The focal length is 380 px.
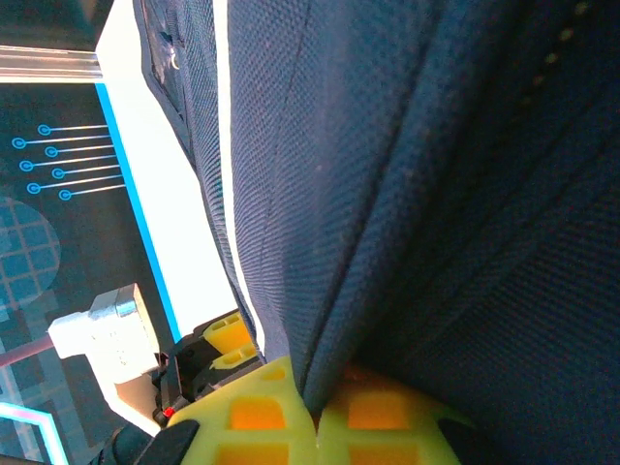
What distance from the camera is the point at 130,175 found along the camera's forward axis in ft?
2.161

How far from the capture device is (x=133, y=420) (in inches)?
7.75

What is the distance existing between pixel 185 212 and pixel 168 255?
0.120 m

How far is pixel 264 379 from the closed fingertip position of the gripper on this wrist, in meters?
0.019

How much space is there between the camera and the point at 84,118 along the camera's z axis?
0.657m

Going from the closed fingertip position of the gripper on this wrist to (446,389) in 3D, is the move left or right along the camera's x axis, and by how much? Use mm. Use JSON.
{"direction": "right", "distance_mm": 21}

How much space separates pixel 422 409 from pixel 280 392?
0.026 metres

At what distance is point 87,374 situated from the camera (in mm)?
618

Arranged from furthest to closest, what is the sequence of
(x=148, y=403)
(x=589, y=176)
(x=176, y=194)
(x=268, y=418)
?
(x=176, y=194) → (x=148, y=403) → (x=268, y=418) → (x=589, y=176)

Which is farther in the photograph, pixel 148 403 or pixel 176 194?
pixel 176 194

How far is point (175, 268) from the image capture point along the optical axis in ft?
1.901

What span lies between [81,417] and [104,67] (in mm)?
562

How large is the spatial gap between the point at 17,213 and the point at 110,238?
5.40 inches

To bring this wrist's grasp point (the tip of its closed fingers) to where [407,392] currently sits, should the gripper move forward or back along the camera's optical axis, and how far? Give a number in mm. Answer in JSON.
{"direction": "back", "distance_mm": 26}

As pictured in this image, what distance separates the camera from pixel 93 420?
0.615 metres

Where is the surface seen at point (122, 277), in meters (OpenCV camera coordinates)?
(-0.335, 0.073, 0.669)

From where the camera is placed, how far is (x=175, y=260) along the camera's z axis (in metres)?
0.571

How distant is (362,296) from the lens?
0.176 ft

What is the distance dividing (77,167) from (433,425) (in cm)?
73.3

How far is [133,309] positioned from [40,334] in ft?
1.735

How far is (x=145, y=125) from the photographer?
20.82 inches

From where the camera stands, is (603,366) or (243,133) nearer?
(603,366)

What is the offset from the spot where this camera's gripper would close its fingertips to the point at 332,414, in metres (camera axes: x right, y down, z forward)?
(0.002, -0.005, -0.030)

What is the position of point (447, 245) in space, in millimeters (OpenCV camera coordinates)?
(18, 1, 50)

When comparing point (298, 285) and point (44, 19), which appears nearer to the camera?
point (298, 285)

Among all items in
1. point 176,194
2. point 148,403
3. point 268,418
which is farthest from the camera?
point 176,194

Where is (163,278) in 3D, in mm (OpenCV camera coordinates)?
(-253, 72, 645)
